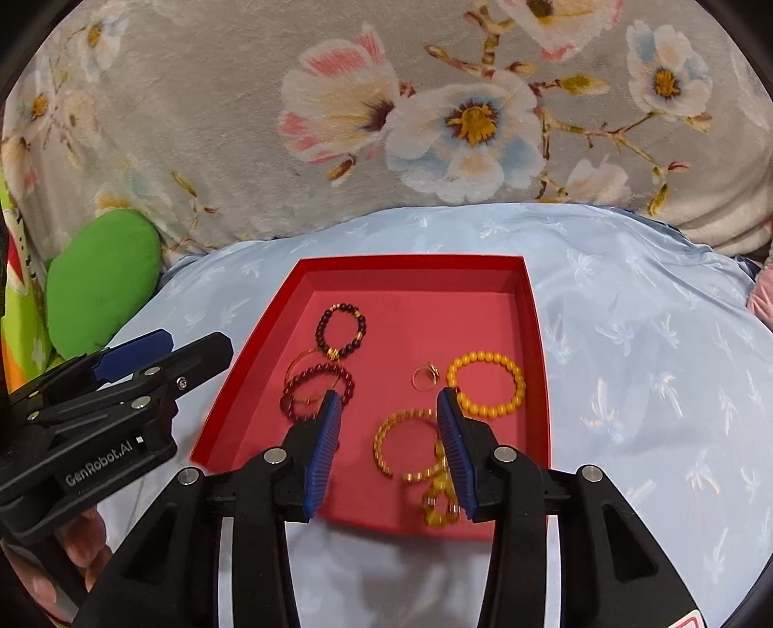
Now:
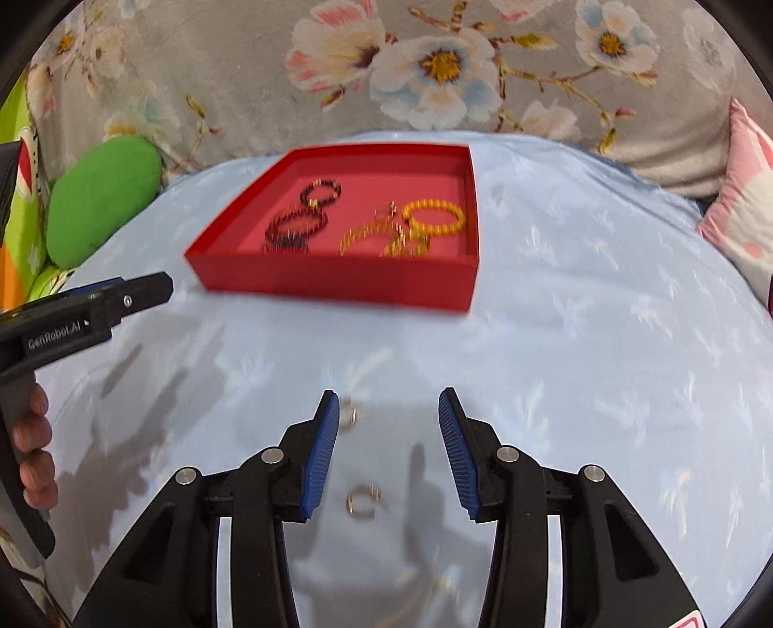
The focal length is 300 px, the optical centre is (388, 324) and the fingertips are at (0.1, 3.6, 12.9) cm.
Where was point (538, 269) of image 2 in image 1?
[605, 448]
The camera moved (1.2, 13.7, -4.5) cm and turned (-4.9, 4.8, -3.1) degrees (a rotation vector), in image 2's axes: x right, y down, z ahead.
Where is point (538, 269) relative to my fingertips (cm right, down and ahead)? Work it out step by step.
Same point in image 1: (605, 448)
Lens distortion: too large to triangulate
Depth by eye ≈ 23.5 cm
Right of the camera ≈ 13.1 cm
Down from the camera ≈ -4.8 cm
From the fingertips = (right, down, depth) - fingertips = (13.1, -4.8, 23.5) - (0.1, 3.6, 12.9) = (13.0, -8.4, 10.6) cm
Between the fingers? no
